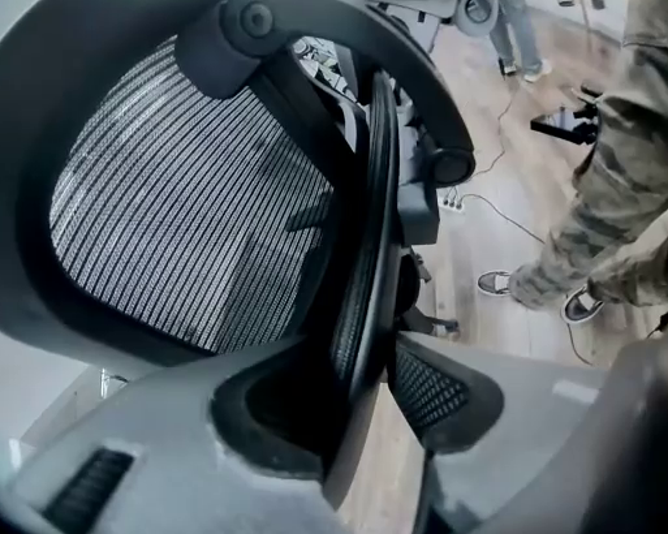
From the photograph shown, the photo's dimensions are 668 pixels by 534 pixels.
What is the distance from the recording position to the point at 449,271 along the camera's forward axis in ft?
2.774

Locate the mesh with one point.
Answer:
(184, 210)

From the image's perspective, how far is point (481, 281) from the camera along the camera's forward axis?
2.338 ft

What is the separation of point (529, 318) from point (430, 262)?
1.707 feet

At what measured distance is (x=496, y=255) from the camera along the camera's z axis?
0.692m

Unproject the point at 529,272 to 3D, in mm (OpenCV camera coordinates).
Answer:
(698, 45, 518)

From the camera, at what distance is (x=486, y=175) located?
2.561ft

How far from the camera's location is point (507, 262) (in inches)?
25.66

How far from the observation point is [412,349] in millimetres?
92

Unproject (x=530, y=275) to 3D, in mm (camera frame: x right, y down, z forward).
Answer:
(692, 55, 508)

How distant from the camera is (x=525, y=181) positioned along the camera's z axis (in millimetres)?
623

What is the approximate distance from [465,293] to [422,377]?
0.874 m

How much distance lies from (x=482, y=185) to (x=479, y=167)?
4.96 inches

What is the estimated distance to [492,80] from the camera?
2.542 feet

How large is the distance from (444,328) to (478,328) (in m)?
0.150
